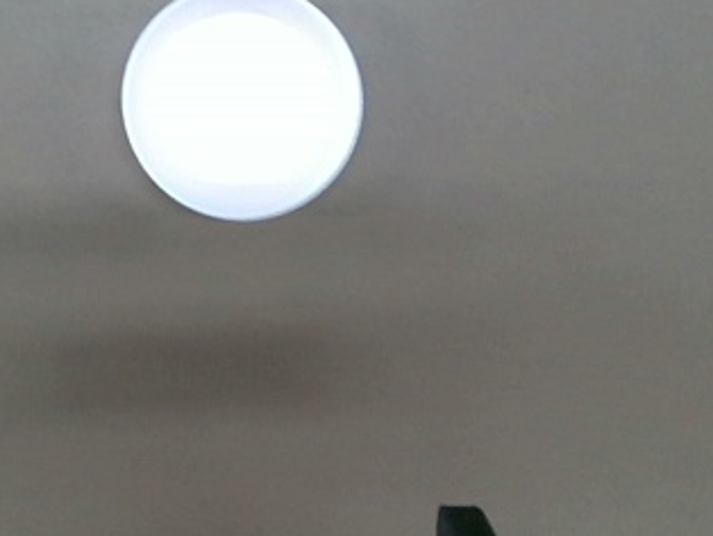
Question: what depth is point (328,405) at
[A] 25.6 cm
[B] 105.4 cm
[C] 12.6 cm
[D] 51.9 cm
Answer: [D] 51.9 cm

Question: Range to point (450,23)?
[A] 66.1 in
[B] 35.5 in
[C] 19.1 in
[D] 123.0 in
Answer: [C] 19.1 in

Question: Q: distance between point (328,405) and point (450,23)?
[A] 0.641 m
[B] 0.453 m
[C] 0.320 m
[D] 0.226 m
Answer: [D] 0.226 m

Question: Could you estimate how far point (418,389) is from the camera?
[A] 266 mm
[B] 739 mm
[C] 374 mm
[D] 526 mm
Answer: [D] 526 mm

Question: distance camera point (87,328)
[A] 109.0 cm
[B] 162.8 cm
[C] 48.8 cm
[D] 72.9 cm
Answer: [C] 48.8 cm

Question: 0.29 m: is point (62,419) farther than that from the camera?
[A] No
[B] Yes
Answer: [B] Yes

